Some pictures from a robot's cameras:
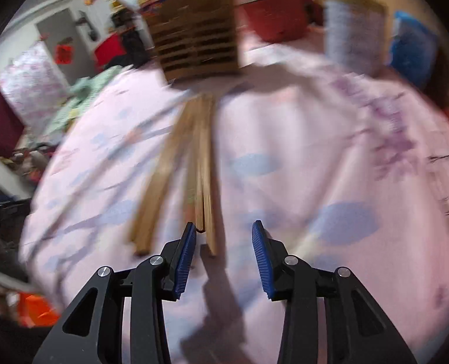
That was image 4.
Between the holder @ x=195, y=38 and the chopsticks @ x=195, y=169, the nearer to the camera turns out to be the chopsticks.
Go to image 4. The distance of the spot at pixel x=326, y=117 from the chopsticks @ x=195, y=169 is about 16 centimetres.
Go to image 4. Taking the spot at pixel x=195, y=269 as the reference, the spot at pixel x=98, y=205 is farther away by 5 centimetres.
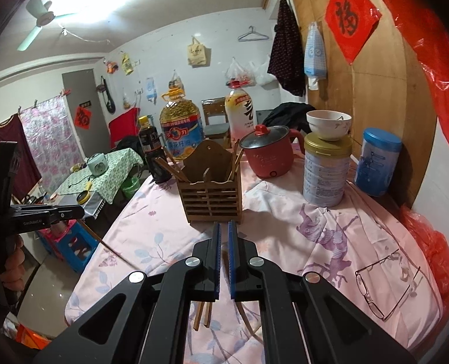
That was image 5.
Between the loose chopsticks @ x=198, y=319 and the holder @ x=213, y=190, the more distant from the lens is the holder.
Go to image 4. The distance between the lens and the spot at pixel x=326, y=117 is 18 centimetres.
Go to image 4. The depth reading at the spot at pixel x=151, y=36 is 20 centimetres.
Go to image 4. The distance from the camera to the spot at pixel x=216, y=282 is 11 centimetres.
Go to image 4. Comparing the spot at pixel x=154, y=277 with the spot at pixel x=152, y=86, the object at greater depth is the spot at pixel x=152, y=86.
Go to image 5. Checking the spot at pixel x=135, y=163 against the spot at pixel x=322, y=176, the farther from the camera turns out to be the spot at pixel x=135, y=163.
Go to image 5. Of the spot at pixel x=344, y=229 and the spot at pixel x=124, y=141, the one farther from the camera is the spot at pixel x=124, y=141.
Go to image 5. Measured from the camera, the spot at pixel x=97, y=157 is 147 centimetres away.
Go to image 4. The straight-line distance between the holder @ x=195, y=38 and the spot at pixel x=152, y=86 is 14 centimetres.
